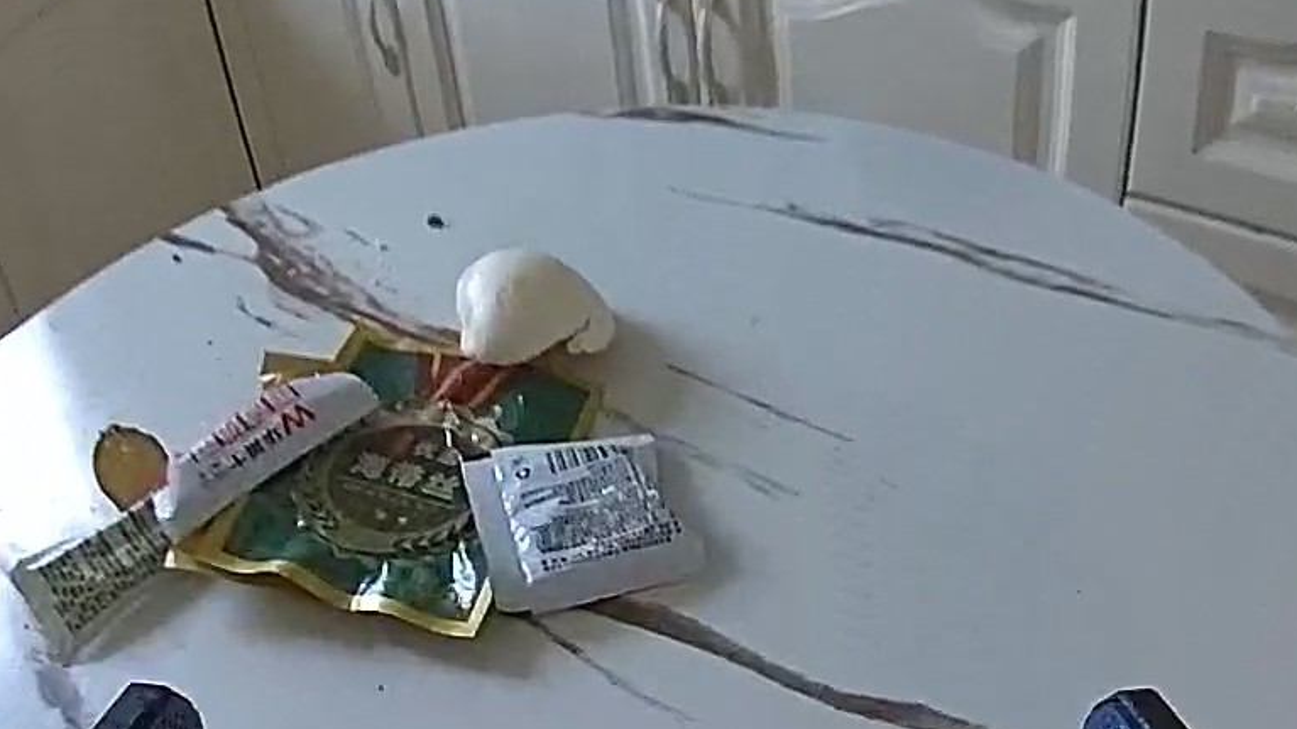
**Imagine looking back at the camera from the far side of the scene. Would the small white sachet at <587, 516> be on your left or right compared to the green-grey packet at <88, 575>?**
left

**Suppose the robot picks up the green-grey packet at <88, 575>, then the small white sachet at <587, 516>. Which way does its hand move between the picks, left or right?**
right

